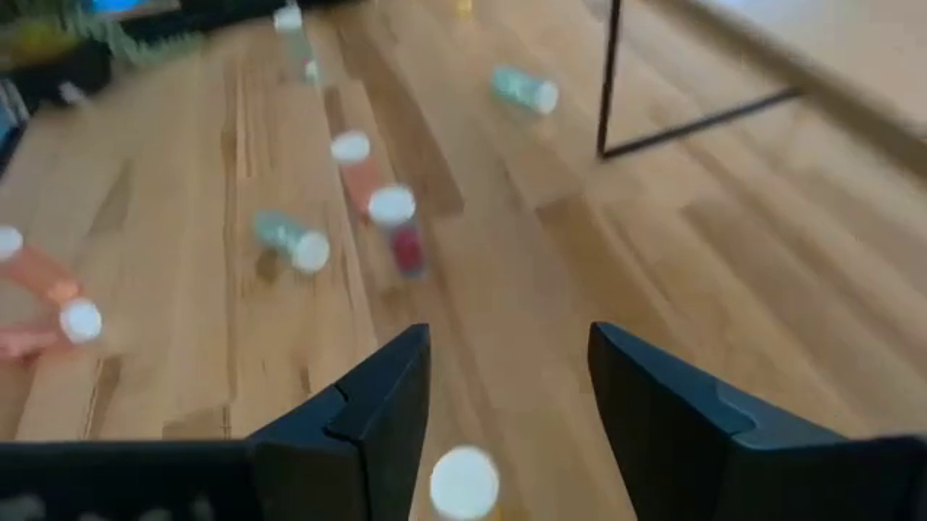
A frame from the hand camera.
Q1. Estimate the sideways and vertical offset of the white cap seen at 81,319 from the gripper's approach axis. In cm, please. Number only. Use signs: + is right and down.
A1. -27.3, 9.0

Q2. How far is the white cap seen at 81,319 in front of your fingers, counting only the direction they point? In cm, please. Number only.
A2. 18.1

